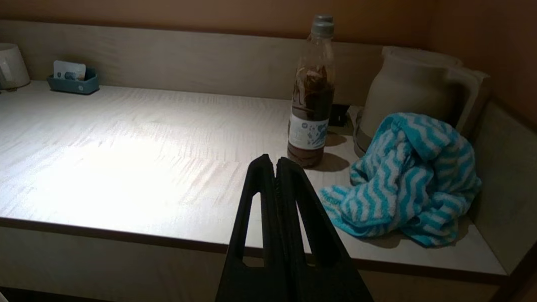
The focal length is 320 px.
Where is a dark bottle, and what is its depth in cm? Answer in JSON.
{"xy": [313, 89], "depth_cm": 50.5}
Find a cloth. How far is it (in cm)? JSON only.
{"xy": [416, 183], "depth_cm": 42.8}
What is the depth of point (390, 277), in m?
0.42
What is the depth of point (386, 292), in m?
0.44
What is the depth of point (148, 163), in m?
0.58
